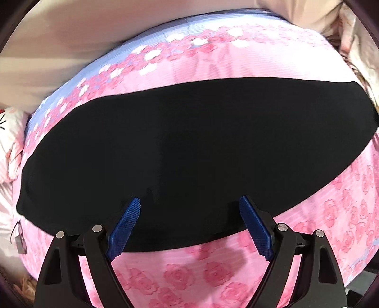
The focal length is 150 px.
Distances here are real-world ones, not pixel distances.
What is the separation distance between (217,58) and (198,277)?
0.307m

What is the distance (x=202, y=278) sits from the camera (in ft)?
0.373

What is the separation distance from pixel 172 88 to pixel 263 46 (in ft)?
0.693

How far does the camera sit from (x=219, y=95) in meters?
0.170

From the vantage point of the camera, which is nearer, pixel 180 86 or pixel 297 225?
pixel 297 225

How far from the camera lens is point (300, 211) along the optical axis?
11.5cm

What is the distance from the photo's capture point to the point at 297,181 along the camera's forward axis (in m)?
0.123

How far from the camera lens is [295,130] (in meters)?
0.139

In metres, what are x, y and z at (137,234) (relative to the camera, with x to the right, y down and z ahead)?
(-0.056, 0.081, 0.135)

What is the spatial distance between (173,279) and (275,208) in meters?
0.129

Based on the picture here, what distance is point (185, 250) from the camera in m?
0.127

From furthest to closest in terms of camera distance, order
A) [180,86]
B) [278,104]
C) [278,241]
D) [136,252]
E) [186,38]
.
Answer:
[186,38]
[180,86]
[278,104]
[136,252]
[278,241]

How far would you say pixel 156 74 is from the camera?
21.5 cm

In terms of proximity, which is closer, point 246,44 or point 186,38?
point 246,44

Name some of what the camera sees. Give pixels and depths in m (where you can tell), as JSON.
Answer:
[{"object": "pink rose-print bedsheet", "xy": [201, 272], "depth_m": 0.116}, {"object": "white patterned pillow", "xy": [9, 133]}, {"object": "beige wall", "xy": [71, 35]}, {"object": "cord", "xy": [20, 239]}]

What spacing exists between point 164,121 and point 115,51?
32.8 cm

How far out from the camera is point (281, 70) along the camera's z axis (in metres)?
0.174

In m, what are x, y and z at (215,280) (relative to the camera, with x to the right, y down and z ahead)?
(0.026, 0.125, 0.111)
